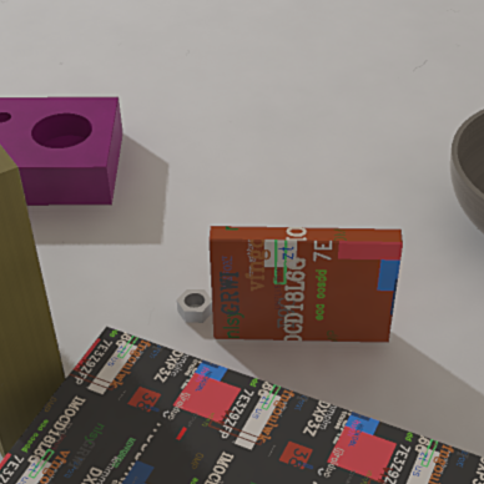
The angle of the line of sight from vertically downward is 49°.
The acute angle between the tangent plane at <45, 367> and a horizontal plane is 90°.
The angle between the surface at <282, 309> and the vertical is 0°.
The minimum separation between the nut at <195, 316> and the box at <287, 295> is 0.6cm.
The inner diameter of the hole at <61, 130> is 3.6cm.
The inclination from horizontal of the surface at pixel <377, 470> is 0°.
